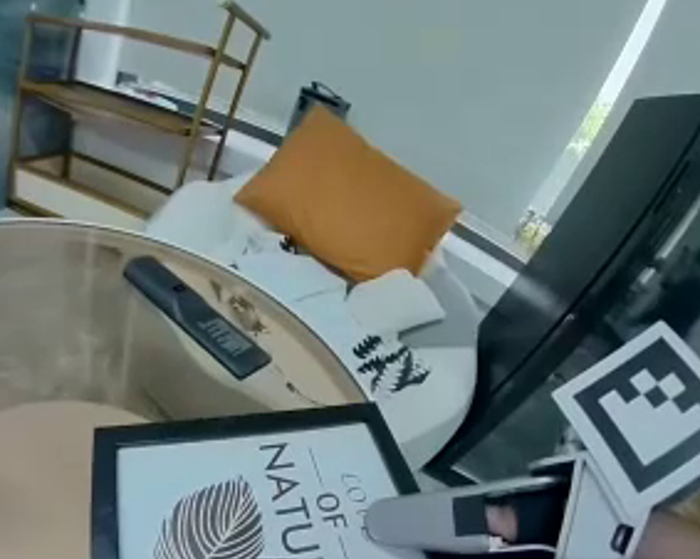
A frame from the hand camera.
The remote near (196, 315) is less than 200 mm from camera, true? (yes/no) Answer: no
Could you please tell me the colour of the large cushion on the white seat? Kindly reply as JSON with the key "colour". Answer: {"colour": "orange"}
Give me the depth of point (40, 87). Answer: approx. 926 mm
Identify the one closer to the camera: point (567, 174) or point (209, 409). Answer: point (209, 409)
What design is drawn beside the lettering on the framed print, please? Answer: A dark leaf with striped veins
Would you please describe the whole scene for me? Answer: The tilted view shows a round glass-topped table with a long black object and a framed print on or near it. Behind it is a pale seat with an orange cushion and some white fabric with black markings, near a shelf unit and pale window blinds. Part of a gripper and a black-and-white square marker appear at the lower right.
